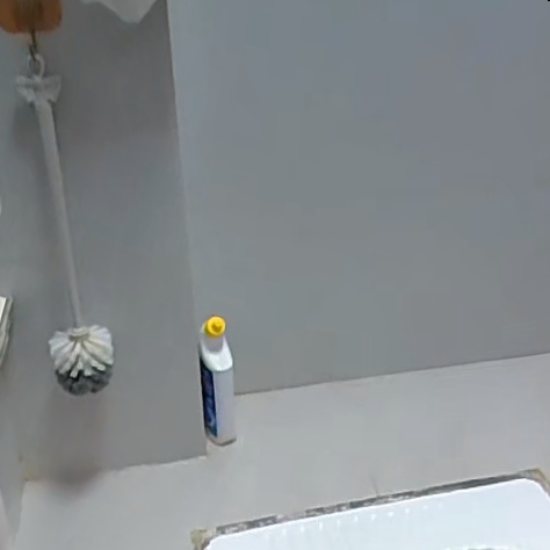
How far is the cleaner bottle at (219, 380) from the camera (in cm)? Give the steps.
Opposite edges: (213, 315), (222, 445)
Actual span ≈ 21.6 cm
Span in pixels = √((222 - 213)² + (445 - 315)²) = 130 px
Focal length ≈ 720 px
Depth = focal length × actual span / span in pixels = 720 × 21.6 / 130 = 119.6 cm
